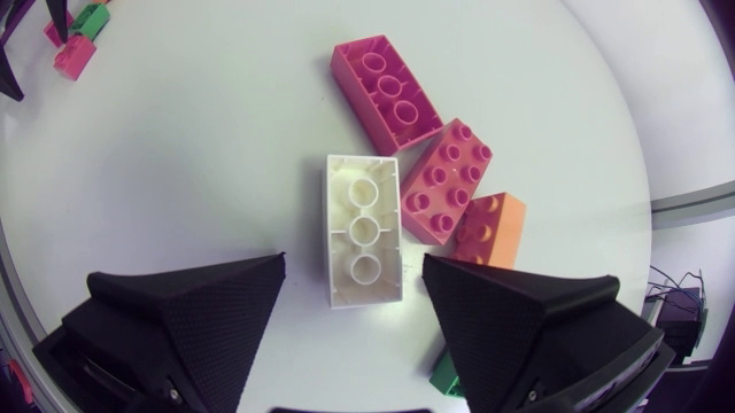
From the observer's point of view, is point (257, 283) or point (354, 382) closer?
point (257, 283)

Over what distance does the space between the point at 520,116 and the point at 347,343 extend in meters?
0.202

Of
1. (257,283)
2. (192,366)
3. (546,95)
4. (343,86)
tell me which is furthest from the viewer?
(546,95)

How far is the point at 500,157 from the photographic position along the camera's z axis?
0.159 metres

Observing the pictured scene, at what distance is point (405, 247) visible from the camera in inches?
5.20

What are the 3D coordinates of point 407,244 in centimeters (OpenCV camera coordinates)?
(2.6, 2.7, 13.2)

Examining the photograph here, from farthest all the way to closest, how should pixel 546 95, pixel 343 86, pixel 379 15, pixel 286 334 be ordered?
pixel 546 95, pixel 379 15, pixel 343 86, pixel 286 334

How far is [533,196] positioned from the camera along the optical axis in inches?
6.44

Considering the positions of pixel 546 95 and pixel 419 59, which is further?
pixel 546 95

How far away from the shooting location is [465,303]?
0.077 meters

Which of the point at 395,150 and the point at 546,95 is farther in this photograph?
the point at 546,95

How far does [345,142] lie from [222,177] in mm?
65

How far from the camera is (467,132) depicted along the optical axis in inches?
5.06

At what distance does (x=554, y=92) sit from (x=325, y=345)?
297 mm

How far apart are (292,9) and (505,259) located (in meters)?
0.197

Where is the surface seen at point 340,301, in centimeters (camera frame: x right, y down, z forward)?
(-0.7, 4.3, 9.9)

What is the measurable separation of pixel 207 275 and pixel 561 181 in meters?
0.251

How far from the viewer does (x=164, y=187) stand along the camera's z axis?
10.6 centimetres

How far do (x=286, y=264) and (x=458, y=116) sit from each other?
13.5 cm

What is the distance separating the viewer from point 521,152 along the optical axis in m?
0.167

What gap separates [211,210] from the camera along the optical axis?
0.112m

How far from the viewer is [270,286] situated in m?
0.101

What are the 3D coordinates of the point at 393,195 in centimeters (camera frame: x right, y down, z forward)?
(1.5, 0.1, 11.2)
